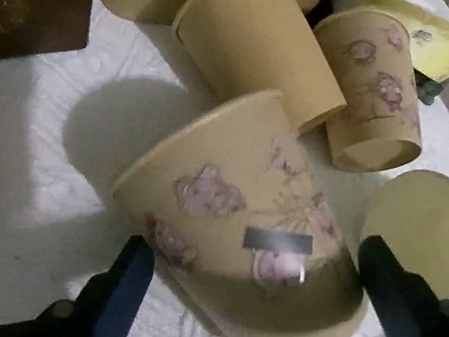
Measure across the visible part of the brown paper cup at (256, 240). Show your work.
Physical size ≈ 5.4 cm
Opposite edges: (182, 287), (324, 198)
Apparent size = √((324 − 182)² + (287 − 198)²) = 168 px
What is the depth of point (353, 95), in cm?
17.0
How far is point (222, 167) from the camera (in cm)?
8.7
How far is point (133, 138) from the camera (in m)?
0.151
